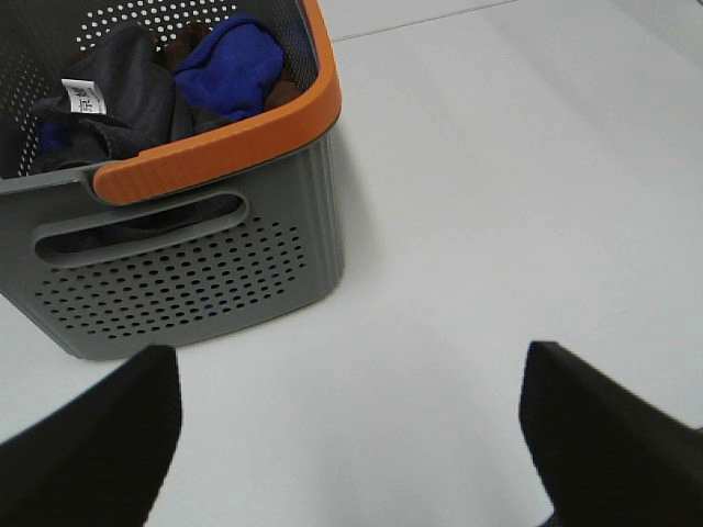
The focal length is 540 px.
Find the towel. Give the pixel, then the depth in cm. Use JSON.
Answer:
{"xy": [137, 93], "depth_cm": 49.1}

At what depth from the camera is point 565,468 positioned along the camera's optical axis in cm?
10.2

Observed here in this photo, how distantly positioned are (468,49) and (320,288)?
40.6 cm

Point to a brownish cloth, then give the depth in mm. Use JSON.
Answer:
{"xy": [194, 37], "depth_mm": 575}

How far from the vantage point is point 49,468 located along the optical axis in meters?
0.072

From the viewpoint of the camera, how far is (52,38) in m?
0.559

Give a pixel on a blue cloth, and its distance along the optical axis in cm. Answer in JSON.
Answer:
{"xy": [232, 68], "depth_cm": 52.5}

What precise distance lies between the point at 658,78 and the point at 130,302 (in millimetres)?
582

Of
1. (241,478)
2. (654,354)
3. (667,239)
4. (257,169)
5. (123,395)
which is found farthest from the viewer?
(667,239)

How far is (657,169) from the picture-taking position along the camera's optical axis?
509 mm

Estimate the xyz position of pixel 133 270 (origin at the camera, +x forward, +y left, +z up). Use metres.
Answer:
(0.338, 0.134, -0.019)

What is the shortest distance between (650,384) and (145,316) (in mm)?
350

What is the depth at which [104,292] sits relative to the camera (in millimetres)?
351

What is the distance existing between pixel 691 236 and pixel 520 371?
200 mm

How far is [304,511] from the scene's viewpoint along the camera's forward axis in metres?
0.339

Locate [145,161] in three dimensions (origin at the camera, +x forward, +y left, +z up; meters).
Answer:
(0.274, 0.102, 0.039)

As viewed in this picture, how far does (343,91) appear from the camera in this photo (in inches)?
25.13

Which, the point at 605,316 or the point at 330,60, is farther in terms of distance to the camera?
the point at 605,316

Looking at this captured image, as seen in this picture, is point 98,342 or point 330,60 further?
point 98,342

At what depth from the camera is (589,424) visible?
93 millimetres
